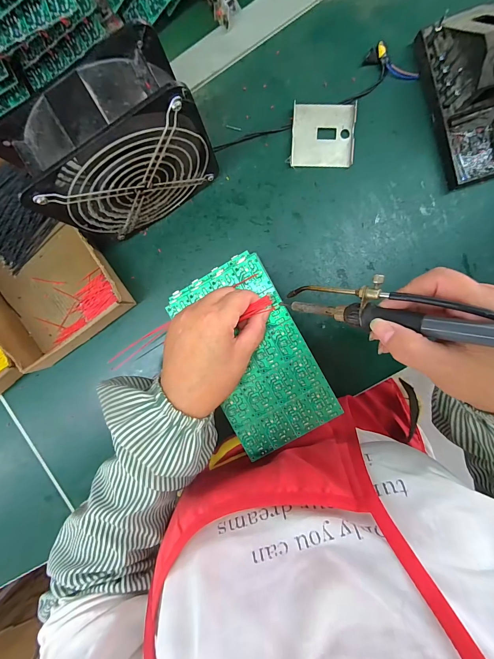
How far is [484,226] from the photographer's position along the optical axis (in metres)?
0.330

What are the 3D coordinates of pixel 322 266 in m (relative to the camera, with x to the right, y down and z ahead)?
(0.088, -0.073, 0.349)

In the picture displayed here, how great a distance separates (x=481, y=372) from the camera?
191 mm

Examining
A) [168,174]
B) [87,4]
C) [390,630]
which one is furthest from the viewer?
[87,4]

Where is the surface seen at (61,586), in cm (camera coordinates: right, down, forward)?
(-15.8, 21.9, 25.4)

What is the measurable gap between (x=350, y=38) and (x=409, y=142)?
0.431 ft

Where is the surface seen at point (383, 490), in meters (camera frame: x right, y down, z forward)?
(0.101, 0.120, 0.221)

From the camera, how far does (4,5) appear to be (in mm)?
273

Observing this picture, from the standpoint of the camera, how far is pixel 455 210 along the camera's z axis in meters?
0.335

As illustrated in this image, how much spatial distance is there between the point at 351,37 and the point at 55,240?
16.30 inches

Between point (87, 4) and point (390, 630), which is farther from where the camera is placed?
point (87, 4)

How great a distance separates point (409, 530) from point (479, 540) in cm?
4.1

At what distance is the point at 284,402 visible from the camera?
29.3 cm

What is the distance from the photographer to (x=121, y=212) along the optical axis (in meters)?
0.298

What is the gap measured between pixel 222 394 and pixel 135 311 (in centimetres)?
19.3

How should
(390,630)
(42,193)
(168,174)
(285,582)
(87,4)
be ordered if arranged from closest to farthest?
(390,630) < (285,582) < (42,193) < (168,174) < (87,4)

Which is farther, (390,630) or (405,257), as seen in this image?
(405,257)

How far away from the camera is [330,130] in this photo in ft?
1.095

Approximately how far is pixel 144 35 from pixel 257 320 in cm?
22.1

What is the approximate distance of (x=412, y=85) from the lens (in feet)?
1.077

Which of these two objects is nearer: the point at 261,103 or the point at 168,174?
the point at 168,174

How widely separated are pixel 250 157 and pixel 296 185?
6.3 centimetres

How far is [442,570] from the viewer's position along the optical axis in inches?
7.17
